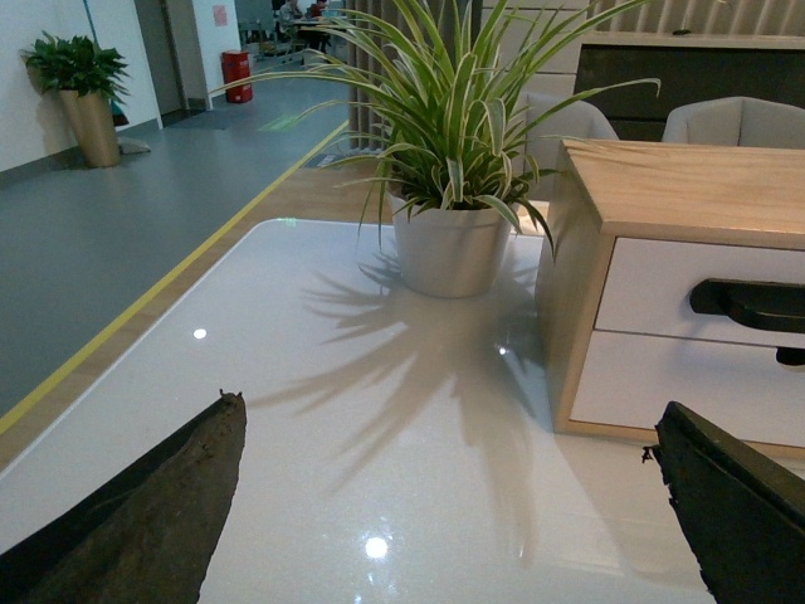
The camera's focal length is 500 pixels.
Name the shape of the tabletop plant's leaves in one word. Long
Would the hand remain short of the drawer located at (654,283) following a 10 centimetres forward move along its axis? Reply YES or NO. YES.
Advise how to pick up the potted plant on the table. Grip the pot, not the leaves.
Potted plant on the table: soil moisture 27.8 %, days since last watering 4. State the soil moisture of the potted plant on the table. The soil moisture of the potted plant is 27.8 %.
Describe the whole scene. A glossy white table holds a green-and-cream striped plant in a pale pot, next to a wooden cabinet with white drawer fronts and black handles. Two dark gripper fingers reach in from the lower corners. Behind the table are pale chairs, a grey floor with a yellow line, another potted plant by the wall and people in the far background.
